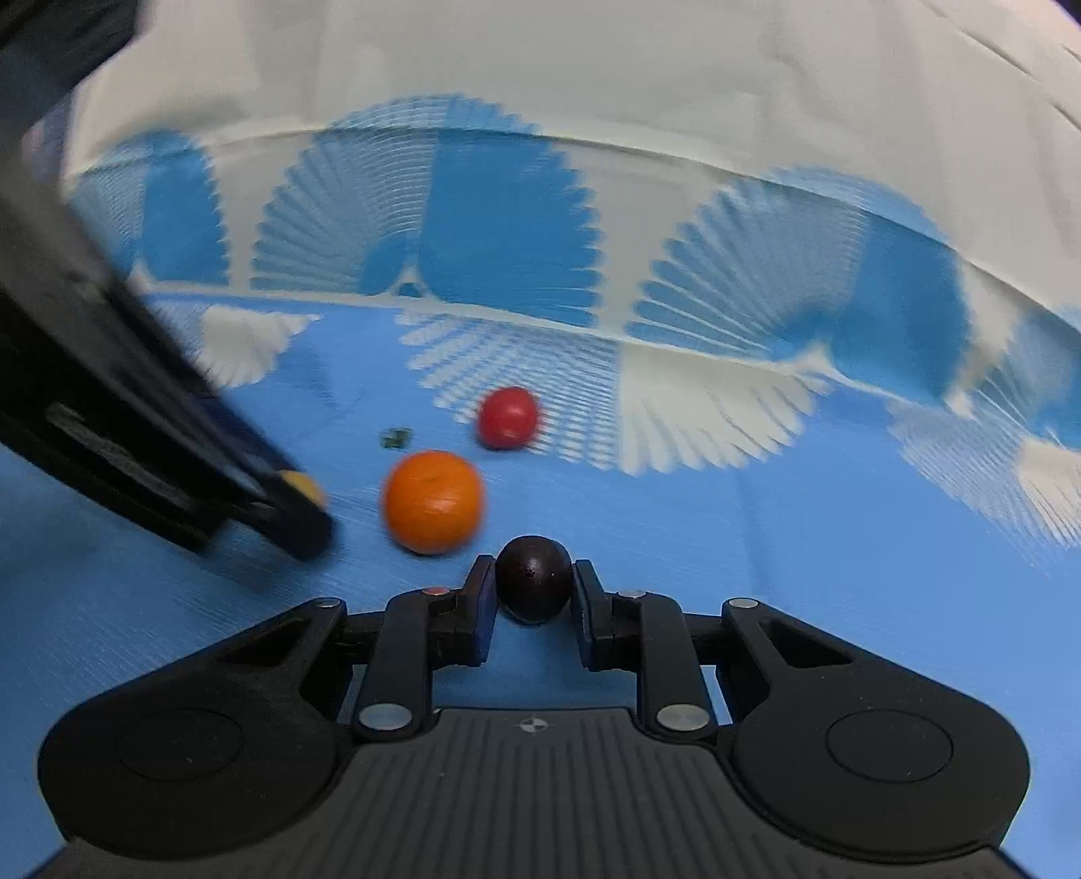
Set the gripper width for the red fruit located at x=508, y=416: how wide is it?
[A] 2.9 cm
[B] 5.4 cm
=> A
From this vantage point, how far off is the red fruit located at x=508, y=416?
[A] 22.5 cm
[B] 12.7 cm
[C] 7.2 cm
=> A
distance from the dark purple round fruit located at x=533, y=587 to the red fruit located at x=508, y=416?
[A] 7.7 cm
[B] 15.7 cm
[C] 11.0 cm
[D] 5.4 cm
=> C
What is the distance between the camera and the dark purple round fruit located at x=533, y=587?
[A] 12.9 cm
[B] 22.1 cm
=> A
